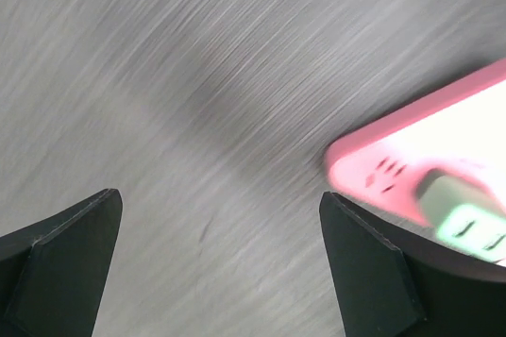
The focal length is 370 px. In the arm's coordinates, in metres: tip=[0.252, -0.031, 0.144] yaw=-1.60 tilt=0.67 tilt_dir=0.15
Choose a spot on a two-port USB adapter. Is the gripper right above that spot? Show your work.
Two-port USB adapter: pixel (470, 223)
Where the gripper would land: (246, 143)
Offset right in the image ≈ 0.126 m
Offset up in the image ≈ -0.024 m
Image right, in the arm's axes = (cos(yaw), sin(yaw)) = (cos(-1.60), sin(-1.60)) = (-0.029, -1.000)
Image up, in the arm's axes = (-sin(yaw), cos(yaw)) = (1.000, -0.029)
Move = offset right × image right + offset up × image up = 0.126 × (-0.029, -1.000) + (-0.024) × (1.000, -0.029) = (-0.028, -0.125) m
Goal = tip + move = (0.252, -0.031) + (-0.028, -0.125) = (0.224, -0.156) m
Distance to move = √((-0.028)² + (-0.125)²) = 0.128 m
Lined up (within 0.02 m)? 0.128 ≥ 0.02, so no
